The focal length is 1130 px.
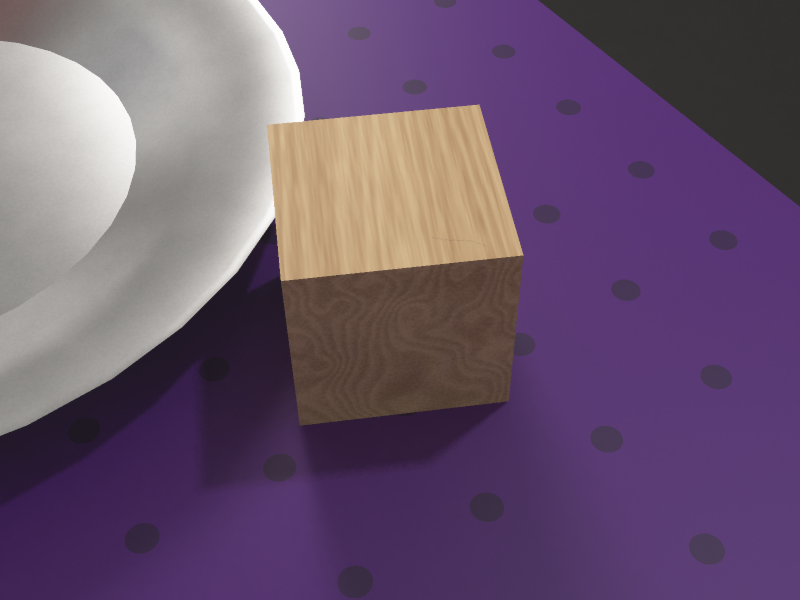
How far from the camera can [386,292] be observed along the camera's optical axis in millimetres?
251

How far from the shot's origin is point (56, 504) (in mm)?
268

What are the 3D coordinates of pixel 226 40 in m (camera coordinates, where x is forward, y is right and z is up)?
(0.364, -0.056, 0.084)

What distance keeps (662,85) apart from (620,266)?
4.173 feet

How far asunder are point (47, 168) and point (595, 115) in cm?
17.3

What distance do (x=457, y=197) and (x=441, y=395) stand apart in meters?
0.05

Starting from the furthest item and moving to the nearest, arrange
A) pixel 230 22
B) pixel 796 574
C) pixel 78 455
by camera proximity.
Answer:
pixel 230 22 → pixel 78 455 → pixel 796 574

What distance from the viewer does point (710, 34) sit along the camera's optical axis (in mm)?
1601

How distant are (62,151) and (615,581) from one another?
210 mm

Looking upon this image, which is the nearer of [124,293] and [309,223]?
[309,223]

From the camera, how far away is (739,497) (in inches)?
10.54

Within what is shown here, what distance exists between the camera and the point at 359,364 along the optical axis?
268mm

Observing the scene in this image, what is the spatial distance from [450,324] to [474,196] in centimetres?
3.0

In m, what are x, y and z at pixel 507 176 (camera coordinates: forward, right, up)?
(0.344, 0.033, 0.038)

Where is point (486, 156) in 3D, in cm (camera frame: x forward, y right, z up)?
(27.0, 2.1, 3.4)

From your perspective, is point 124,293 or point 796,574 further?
point 124,293

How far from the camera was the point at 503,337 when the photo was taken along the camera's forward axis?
26.8 cm

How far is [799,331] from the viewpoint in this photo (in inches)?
11.88

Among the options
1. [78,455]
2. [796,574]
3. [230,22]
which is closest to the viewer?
[796,574]

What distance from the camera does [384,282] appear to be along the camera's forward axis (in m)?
0.25

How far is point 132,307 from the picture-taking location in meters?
0.29

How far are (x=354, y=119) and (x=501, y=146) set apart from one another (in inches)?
3.38

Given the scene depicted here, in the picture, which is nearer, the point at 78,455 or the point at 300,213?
the point at 300,213
